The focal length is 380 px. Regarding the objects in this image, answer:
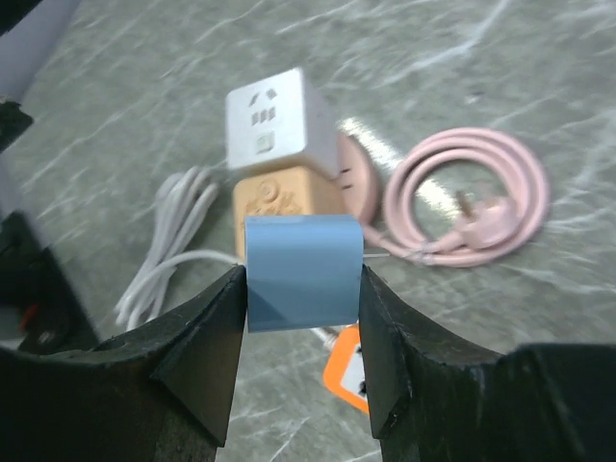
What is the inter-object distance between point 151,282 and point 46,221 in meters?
0.235

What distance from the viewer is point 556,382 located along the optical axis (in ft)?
0.103

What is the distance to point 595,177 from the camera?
0.242 metres

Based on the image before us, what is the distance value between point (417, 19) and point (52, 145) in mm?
471

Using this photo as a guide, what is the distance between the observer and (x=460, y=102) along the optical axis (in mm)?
283

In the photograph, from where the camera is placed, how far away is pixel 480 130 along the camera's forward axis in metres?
0.268

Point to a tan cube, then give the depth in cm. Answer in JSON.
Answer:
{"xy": [282, 202], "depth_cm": 23.3}

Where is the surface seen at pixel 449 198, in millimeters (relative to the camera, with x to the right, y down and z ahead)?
(98, -22, 278)

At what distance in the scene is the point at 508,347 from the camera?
0.249 metres

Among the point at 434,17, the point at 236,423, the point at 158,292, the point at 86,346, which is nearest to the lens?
the point at 434,17

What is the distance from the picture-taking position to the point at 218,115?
1.246 ft

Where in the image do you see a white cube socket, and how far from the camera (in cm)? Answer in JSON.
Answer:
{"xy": [273, 119], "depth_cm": 24.3}

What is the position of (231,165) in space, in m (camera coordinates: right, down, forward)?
(-0.056, -0.042, 0.252)

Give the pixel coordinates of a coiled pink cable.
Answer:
(469,197)

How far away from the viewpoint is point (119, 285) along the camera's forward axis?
40.6 cm

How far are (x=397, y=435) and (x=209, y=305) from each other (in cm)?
5.8

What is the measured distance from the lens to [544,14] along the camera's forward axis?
0.876 ft

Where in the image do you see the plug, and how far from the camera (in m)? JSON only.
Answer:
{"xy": [303, 271], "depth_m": 0.134}

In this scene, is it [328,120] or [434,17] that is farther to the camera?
[434,17]

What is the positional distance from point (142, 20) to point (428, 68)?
35.5 centimetres

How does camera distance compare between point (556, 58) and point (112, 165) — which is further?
point (112, 165)
